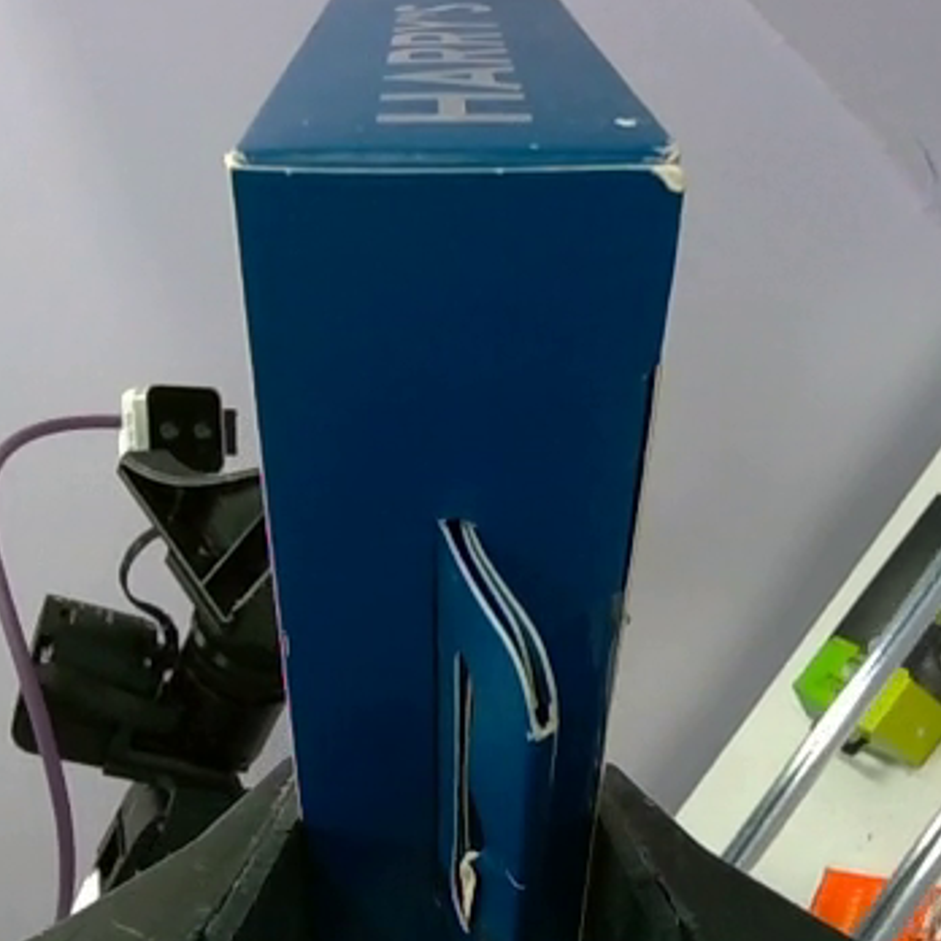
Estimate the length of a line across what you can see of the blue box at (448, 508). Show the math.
Real span ≈ 3.2 cm
Edges: (269, 508), (636, 508)
Span in pixels = 636 - 269 = 367 px
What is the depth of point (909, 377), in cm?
92.8
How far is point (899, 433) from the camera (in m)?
0.940
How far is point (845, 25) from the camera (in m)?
0.771
